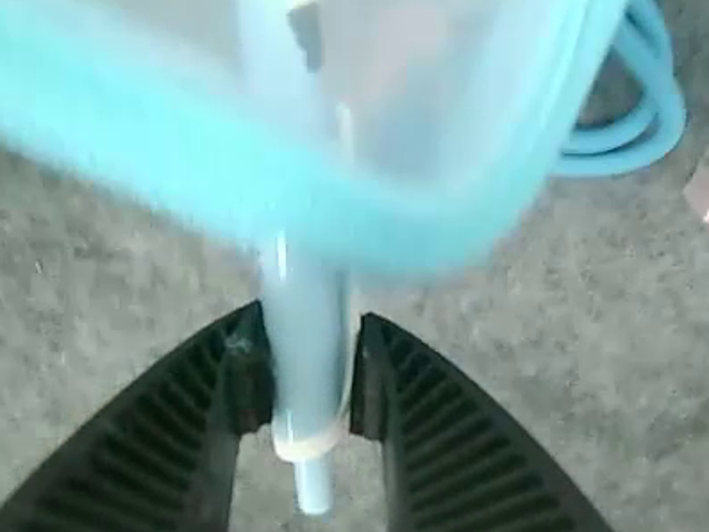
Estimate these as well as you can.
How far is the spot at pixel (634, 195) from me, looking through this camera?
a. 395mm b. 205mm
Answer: b.
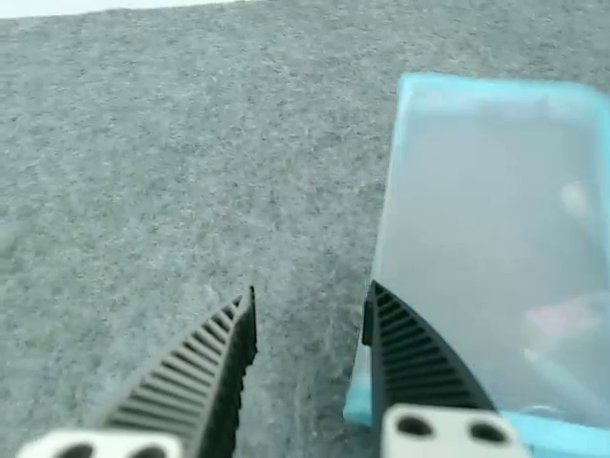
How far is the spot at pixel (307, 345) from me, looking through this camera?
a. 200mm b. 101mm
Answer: a.
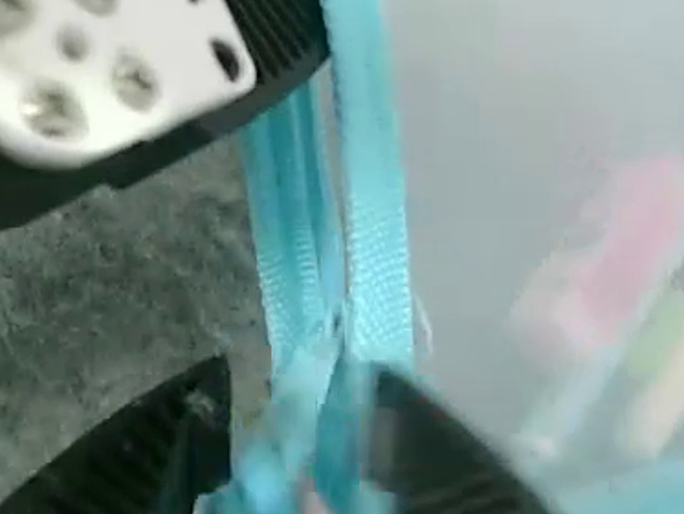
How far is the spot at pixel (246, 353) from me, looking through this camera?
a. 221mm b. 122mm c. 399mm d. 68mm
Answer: a.
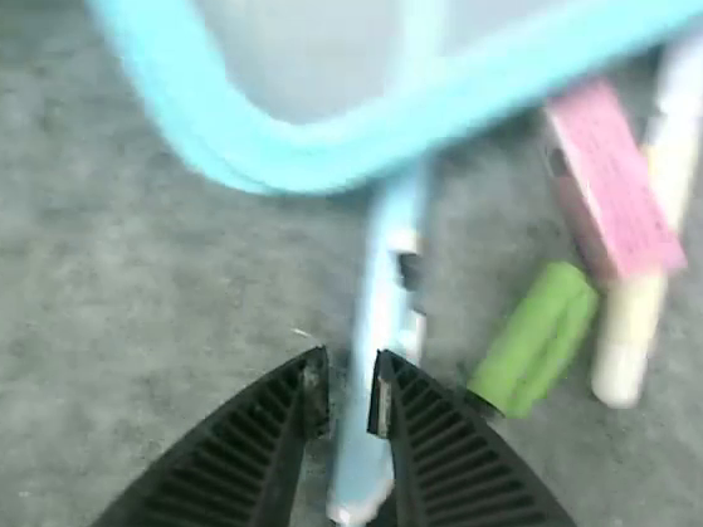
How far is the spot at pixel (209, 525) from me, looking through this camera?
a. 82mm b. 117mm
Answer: a.
